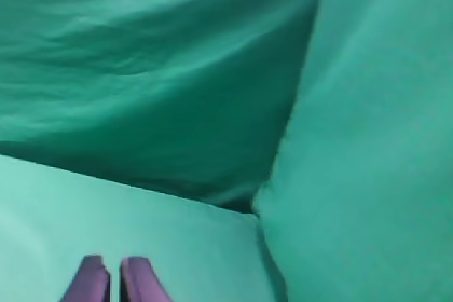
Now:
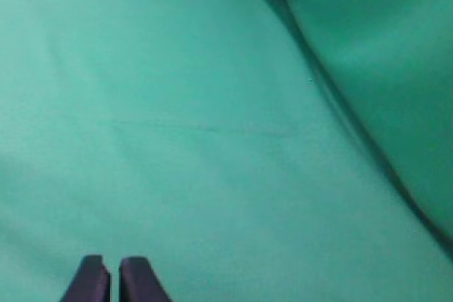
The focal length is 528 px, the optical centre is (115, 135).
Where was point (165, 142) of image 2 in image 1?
out of view
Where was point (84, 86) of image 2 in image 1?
out of view
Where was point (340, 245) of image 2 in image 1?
out of view
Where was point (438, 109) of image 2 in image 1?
out of view
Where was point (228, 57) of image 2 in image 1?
out of view
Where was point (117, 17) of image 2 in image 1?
hidden
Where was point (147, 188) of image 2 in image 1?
out of view
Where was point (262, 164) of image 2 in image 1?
out of view
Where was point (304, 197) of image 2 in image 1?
out of view
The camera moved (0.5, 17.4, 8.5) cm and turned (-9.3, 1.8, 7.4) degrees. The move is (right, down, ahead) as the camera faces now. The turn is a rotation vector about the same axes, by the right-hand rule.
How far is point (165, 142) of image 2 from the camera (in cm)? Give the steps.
In image 1: out of view, so can't triangulate
Depth by eye ≈ 37.3 cm
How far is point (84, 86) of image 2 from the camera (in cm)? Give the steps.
In image 1: out of view, so can't triangulate
Depth by eye ≈ 41.9 cm
